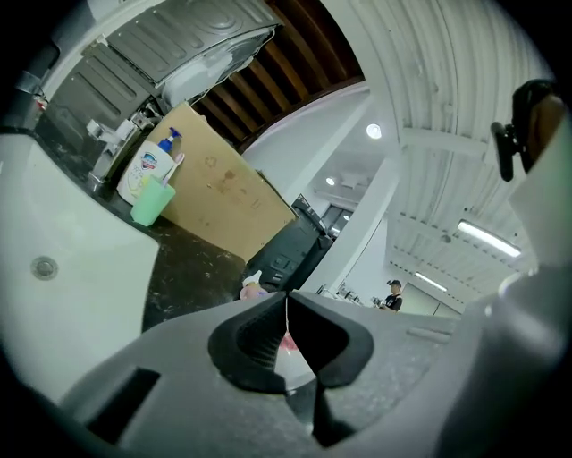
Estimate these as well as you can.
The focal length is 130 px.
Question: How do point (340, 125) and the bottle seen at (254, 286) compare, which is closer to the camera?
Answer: The bottle seen at (254, 286)

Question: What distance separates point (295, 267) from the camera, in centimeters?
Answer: About 122.3 cm

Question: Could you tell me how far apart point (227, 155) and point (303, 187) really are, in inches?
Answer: About 22.5 in

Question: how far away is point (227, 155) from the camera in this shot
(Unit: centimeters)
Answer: About 31.6 cm

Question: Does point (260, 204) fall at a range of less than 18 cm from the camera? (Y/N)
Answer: N

